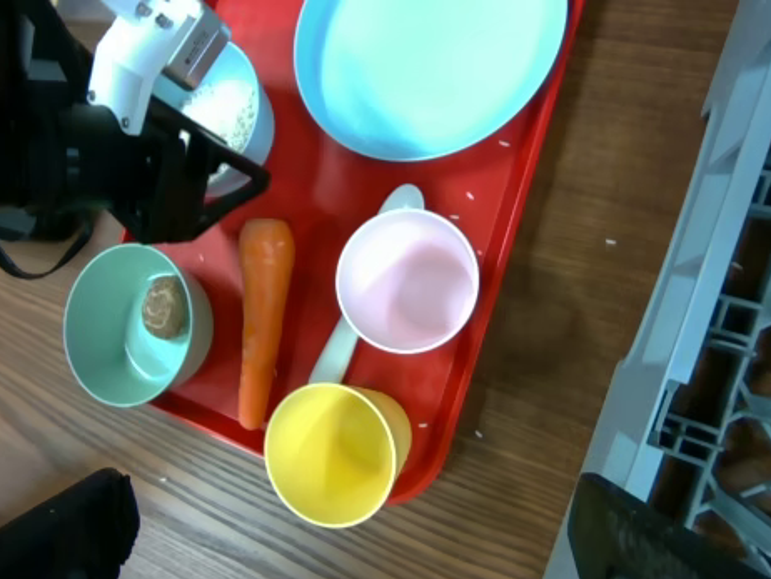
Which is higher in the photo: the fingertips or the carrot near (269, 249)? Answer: In the photo, the carrot near (269, 249) appears higher than the fingertips.
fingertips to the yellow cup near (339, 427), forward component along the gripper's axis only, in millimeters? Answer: The yellow cup near (339, 427): 219 mm.
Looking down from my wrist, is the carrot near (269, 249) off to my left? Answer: Yep
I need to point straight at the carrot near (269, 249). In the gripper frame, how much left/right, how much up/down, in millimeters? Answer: In gripper coordinates, pointing the fingers straight at the carrot near (269, 249) calls for a shift of 54 mm to the left and 50 mm down.
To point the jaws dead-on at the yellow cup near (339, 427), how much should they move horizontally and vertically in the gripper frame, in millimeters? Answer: You'd move 6 mm to the left and 155 mm down.
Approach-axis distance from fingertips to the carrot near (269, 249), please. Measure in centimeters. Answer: About 27 cm.
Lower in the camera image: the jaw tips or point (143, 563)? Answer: In the camera image, point (143, 563) appears lower than the jaw tips.
